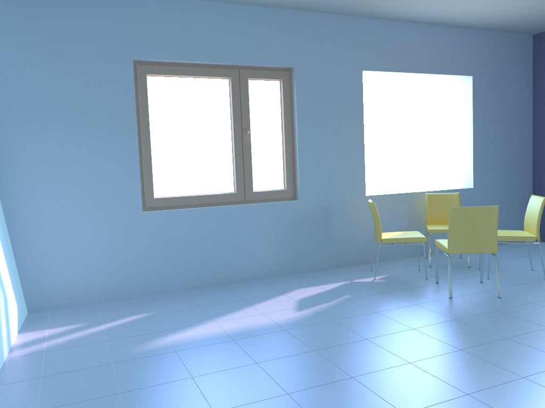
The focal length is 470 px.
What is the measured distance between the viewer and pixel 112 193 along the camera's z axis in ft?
12.6

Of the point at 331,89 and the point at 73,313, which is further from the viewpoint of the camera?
the point at 331,89

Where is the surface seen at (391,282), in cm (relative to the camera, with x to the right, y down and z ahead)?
(104, 69, 412)

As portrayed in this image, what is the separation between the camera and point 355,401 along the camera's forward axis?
6.85 ft

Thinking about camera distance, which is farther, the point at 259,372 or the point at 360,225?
the point at 360,225

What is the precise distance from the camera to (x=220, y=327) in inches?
123

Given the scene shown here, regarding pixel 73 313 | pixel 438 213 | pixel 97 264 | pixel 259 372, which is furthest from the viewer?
pixel 438 213

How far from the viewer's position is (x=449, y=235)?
3.58 metres

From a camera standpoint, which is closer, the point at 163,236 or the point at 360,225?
the point at 163,236

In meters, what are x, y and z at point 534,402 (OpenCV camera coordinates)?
(1.12, 0.85, 2.02)

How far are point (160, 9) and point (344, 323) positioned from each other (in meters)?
2.90

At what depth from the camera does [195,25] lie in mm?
4041

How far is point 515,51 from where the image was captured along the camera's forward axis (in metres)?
5.57

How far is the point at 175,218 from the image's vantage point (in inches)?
160

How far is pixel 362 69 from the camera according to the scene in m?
4.74

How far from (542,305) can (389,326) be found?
3.93ft

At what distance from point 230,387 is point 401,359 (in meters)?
0.92

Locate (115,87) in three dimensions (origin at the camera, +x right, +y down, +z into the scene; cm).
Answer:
(-127, -94, 381)

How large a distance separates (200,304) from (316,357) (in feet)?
4.51

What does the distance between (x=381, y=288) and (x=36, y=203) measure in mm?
2838

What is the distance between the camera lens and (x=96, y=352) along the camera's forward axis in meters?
2.78

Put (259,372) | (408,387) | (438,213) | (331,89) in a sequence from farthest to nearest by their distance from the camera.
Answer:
(438,213) > (331,89) > (259,372) > (408,387)

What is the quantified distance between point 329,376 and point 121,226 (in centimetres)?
228
